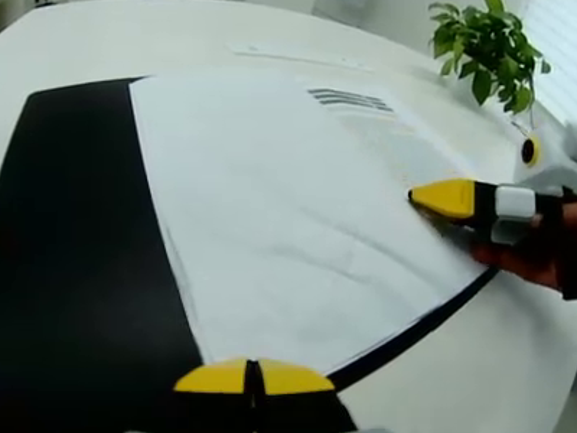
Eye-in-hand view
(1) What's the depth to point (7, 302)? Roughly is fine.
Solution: approximately 10cm
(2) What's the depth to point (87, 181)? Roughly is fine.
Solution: approximately 16cm
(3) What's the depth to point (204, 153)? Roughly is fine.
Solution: approximately 21cm
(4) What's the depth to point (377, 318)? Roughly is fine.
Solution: approximately 15cm
